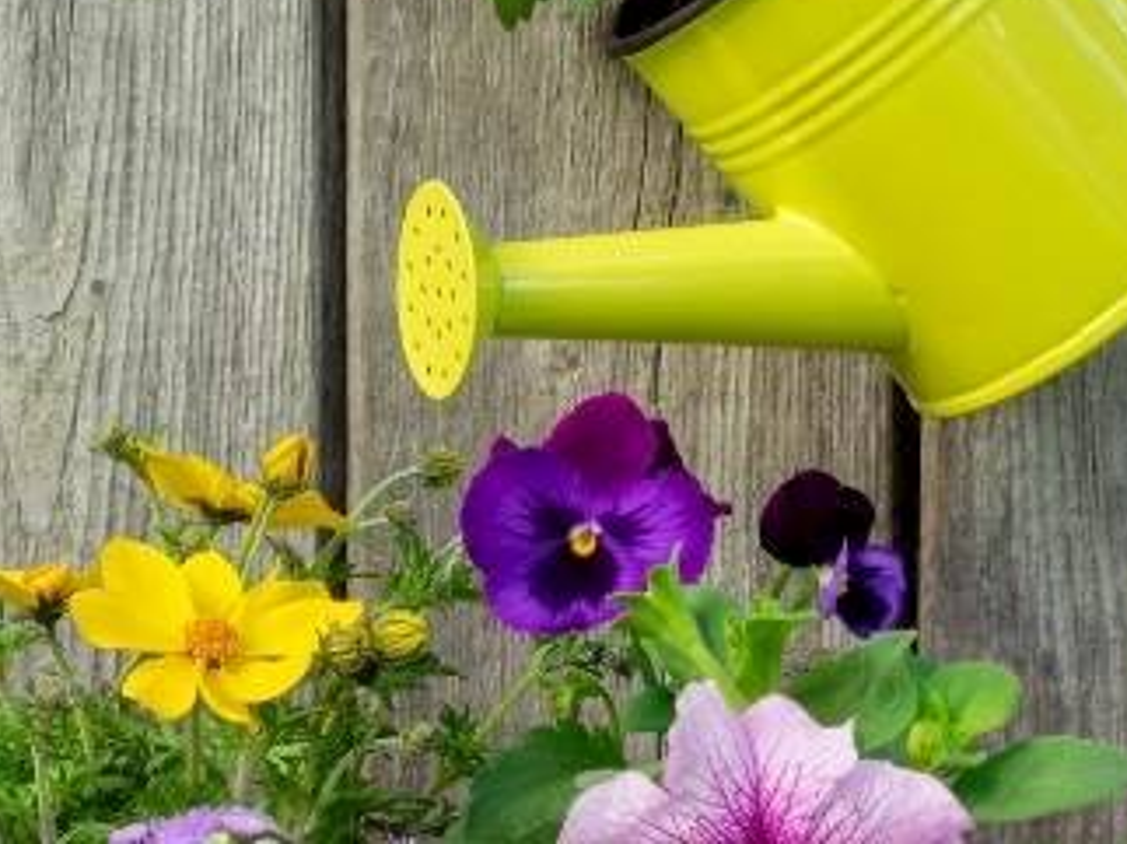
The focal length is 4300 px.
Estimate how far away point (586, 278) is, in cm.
118.9
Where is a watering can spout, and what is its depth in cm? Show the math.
Position in the image: (628, 288)
Endpoints: (397, 285), (897, 299)
Apparent size = √((897 - 397)² + (299 - 285)²) = 500 px
Actual size ≈ 13.9 cm
Depth = focal length × actual size / apparent size = 4300 × 13.9 / 500 = 119.5 cm
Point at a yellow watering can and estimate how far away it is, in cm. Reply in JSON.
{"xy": [915, 110], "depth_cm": 119.5}
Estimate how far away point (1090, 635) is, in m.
1.308
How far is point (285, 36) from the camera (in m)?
1.327
